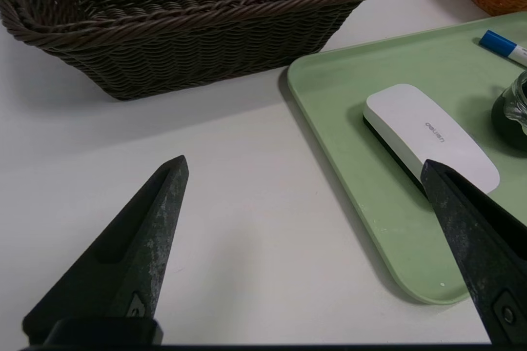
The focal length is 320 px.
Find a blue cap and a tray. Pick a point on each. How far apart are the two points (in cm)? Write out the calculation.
Blue cap: at (493, 42), depth: about 37.6 cm
Tray: at (434, 60), depth: about 36.9 cm
Difference in the image plane: about 7.9 cm
Depth difference = 37.6 - 36.9 = 0.7 cm
Total distance = sqrt(difference in the image plane^2 + depth difference^2) = sqrt(7.9^2 + 0.7^2) = 7.9 cm
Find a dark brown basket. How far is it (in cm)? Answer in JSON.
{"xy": [152, 47], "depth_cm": 24.5}
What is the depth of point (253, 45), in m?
0.292
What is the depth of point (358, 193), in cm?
27.2
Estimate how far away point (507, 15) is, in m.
0.412
